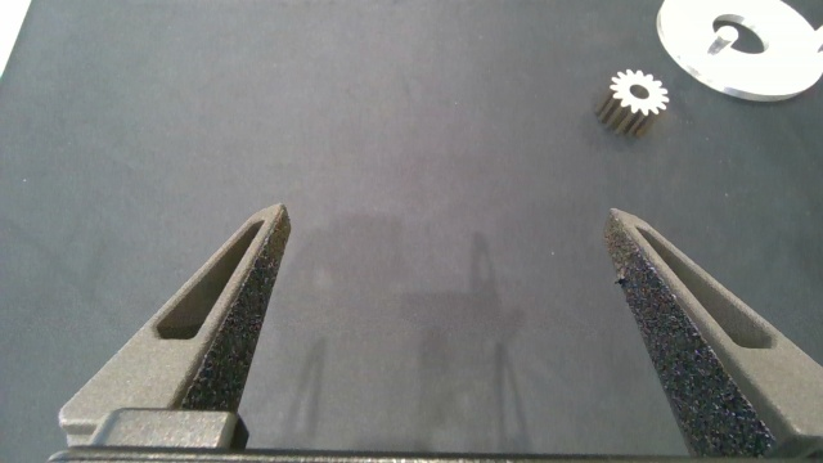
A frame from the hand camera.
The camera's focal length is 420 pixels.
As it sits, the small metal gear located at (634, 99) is 2.5 cm tall.
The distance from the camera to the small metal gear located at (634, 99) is 29.1 cm.
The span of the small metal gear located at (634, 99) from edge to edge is 3.8 cm.
